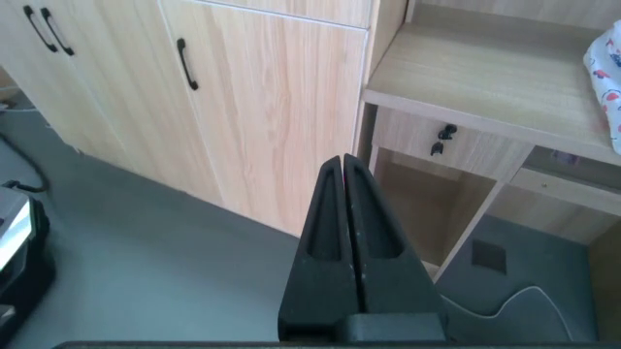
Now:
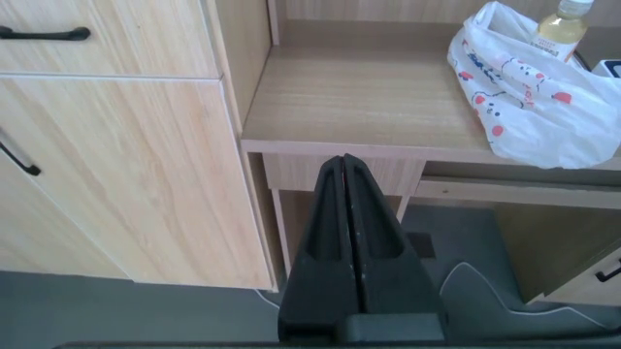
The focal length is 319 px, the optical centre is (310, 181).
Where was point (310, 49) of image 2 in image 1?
[438, 31]
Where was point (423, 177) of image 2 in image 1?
[524, 165]
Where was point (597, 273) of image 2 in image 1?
out of view
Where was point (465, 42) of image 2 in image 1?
[610, 42]
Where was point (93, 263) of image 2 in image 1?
[200, 182]
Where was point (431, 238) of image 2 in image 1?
[507, 253]
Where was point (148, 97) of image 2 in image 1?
[304, 36]
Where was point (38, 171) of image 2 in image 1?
[196, 86]
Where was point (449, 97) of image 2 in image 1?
[576, 94]
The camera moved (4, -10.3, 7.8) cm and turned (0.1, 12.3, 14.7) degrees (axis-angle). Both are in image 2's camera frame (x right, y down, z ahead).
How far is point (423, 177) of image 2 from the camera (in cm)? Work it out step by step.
Same point in image 1: (524, 165)
Lens distortion: small
Corrected for the turn = (524, 165) rotated by (-0.1, -12.3, -14.7) degrees = (427, 127)
Disparity in y = 127 - 177 = -50 px
Pixels from centre = 127 - 181 = -54 px
Depth = (focal length · move down - pixels from centre · move ahead) / disparity = (319 · (-10.3) - (-54) · 7.8) / (-50) = (-3285.7 - (-421.2)) / (-50) = -2864.5 / (-50) = 57.3 cm
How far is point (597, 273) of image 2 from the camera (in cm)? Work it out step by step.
Same point in image 1: out of view, so can't triangulate
Estimated depth ≈ 80.0 cm
